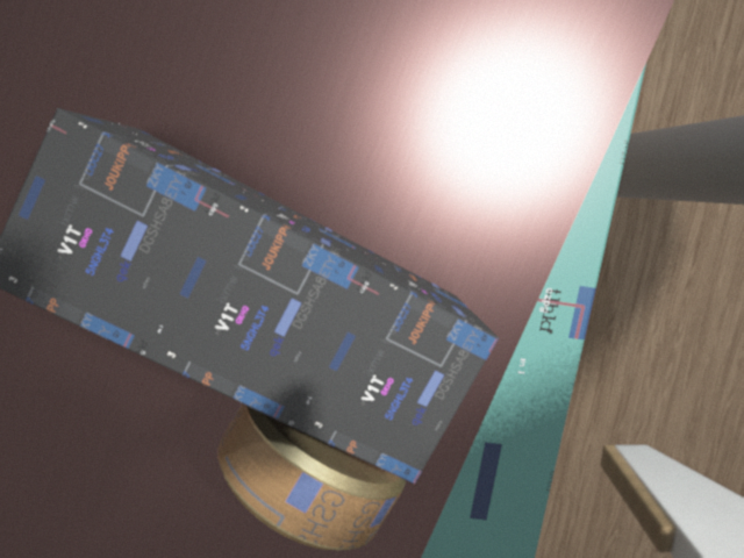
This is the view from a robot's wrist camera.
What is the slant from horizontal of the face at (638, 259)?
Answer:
~0°
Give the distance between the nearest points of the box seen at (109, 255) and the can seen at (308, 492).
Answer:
~0.009 metres
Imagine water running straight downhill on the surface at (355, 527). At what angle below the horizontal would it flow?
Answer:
~33°
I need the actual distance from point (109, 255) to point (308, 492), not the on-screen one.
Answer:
~0.119 metres
